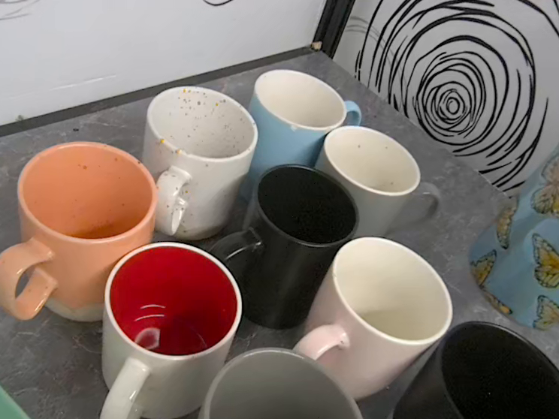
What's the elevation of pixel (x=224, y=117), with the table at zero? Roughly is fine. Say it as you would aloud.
eight centimetres
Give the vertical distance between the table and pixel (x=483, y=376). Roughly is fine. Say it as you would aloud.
seven centimetres
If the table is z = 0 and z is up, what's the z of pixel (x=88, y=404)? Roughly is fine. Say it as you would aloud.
zero centimetres
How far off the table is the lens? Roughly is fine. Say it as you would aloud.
thirty-two centimetres
